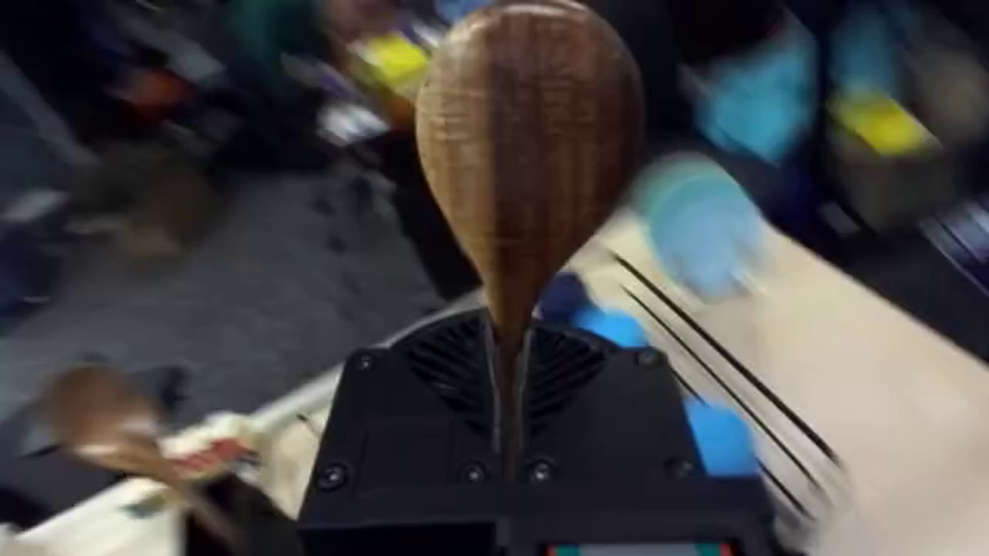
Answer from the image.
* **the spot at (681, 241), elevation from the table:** 7.3 centimetres
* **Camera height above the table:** 48.8 centimetres
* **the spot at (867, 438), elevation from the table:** 0.0 centimetres
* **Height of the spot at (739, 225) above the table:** 6.3 centimetres
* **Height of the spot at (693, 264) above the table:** 4.6 centimetres
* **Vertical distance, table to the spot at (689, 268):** 4.3 centimetres
